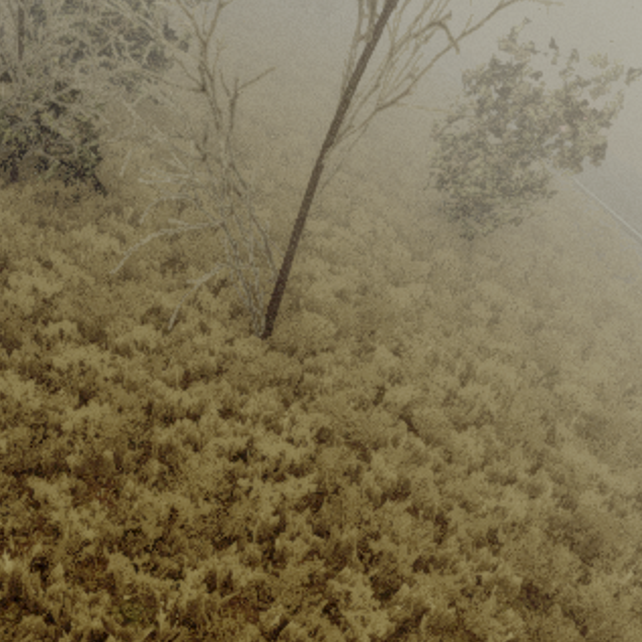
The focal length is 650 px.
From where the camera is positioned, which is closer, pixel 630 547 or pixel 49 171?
pixel 630 547

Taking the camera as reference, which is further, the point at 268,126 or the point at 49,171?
the point at 268,126

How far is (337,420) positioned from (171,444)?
2.20 metres

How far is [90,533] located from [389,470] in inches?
145

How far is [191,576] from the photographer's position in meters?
5.42

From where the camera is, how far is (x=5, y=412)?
7.03m

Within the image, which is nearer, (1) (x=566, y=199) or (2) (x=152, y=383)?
(2) (x=152, y=383)

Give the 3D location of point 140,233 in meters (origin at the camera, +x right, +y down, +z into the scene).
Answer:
(-3.03, -1.39, 11.11)

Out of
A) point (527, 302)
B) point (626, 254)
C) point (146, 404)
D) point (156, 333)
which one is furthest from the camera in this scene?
point (626, 254)

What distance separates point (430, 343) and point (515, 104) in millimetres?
7588

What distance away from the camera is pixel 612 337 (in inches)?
531

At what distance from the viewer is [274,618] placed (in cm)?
577

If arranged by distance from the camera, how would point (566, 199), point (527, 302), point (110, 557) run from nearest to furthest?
1. point (110, 557)
2. point (527, 302)
3. point (566, 199)

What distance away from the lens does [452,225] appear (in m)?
17.0

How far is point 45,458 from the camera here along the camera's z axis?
6398 mm

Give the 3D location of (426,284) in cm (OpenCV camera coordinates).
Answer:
(214, -66, 1336)

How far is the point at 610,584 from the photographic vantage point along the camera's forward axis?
6873mm

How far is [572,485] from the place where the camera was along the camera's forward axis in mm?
8897

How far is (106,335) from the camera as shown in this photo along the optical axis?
8698 millimetres

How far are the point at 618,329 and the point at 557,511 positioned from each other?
674 cm
